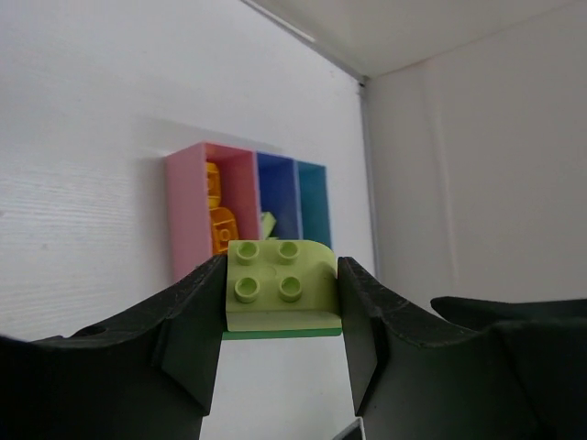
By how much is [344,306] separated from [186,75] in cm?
41.3

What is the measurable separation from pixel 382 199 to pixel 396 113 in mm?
204

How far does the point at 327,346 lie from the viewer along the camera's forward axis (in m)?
0.617

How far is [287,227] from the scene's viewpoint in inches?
19.02

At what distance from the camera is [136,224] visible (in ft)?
1.225

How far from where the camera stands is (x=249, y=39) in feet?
1.767

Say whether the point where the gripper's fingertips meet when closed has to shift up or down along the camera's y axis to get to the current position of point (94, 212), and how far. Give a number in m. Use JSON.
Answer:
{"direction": "up", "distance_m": 0.029}

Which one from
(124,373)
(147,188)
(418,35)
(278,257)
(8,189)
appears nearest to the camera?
(124,373)

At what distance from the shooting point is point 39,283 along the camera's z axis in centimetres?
30.2

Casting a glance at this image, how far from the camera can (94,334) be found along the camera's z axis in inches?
2.81

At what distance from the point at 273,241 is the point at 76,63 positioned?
326 mm

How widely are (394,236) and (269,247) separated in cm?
73.4

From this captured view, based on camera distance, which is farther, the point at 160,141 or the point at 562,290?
the point at 562,290

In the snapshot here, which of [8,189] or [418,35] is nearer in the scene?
[8,189]

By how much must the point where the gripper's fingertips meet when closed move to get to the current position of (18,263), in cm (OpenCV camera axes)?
(-22.2, 1.5, 14.2)

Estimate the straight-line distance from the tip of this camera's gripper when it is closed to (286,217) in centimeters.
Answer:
33.4

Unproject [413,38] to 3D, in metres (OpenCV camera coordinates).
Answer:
(0.237, -0.379, 0.720)

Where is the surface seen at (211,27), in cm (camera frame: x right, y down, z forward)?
(-11.5, -26.7, 48.1)

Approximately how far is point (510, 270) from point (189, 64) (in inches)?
26.47

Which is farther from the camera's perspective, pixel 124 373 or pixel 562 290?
pixel 562 290

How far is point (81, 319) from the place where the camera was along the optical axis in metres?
0.323

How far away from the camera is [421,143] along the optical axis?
0.804 metres

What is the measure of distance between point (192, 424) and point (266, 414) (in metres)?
0.446

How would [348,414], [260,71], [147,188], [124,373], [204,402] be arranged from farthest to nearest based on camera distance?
[348,414]
[260,71]
[147,188]
[204,402]
[124,373]

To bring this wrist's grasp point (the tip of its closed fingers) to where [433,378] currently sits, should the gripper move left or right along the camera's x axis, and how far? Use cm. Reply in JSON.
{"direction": "right", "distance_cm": 2.6}

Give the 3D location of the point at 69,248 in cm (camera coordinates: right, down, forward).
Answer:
(-20.5, 2.1, 32.2)

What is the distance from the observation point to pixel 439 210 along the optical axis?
2.555 feet
